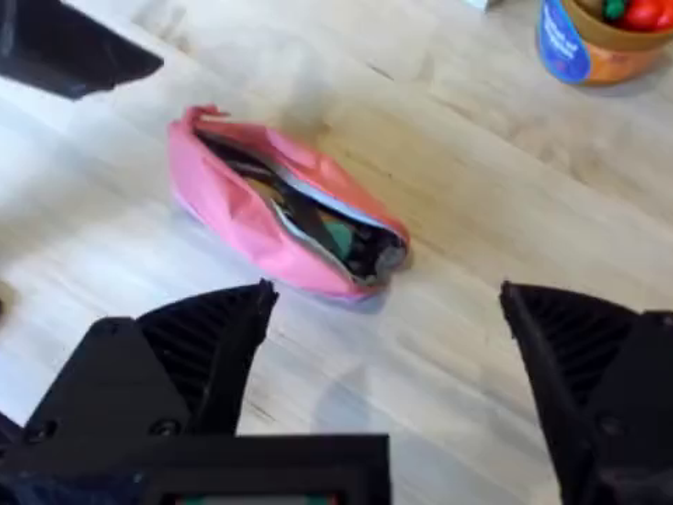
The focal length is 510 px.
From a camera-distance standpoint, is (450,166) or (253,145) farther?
(450,166)

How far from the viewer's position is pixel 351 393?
1.468ft

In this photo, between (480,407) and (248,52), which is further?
(248,52)

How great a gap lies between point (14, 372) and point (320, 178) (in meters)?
0.315

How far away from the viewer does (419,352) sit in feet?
1.482

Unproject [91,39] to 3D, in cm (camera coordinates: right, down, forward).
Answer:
(-13.9, -12.2, 30.4)

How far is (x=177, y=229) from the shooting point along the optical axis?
495mm

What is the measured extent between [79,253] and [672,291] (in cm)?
55.1

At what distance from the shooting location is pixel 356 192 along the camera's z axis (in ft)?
1.365

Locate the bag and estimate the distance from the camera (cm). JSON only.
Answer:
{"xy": [279, 197], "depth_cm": 41.4}

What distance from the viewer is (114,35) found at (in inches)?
12.79

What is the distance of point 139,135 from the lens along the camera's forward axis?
524 mm

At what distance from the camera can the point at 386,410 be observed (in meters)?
0.442

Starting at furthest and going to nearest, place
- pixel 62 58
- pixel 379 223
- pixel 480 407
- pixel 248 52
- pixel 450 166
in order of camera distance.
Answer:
pixel 248 52
pixel 450 166
pixel 480 407
pixel 379 223
pixel 62 58

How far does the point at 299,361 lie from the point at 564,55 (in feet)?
1.254

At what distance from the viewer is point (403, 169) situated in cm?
49.8

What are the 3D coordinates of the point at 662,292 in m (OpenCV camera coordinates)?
(0.302, 0.037, 0.450)

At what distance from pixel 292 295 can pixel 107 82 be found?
0.763 feet
